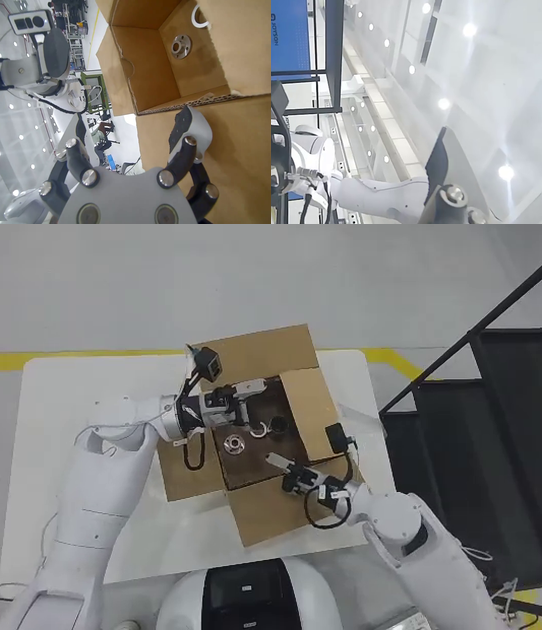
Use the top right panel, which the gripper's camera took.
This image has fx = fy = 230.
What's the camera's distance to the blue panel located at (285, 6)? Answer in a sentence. The distance between the lens and the blue panel located at (285, 6) is 241.5cm.
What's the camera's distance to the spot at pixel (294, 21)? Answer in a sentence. The distance between the lens and the spot at pixel (294, 21) is 255.5cm.
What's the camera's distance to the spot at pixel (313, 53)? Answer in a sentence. The distance between the lens and the spot at pixel (313, 53) is 298.9cm.
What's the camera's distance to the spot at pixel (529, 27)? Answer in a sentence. The distance between the lens and the spot at pixel (529, 27) is 402.7cm.
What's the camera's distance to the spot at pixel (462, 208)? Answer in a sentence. The distance between the lens and the spot at pixel (462, 208) is 8.4cm.
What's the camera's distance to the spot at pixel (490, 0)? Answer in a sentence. The distance between the lens and the spot at pixel (490, 0) is 434.3cm.
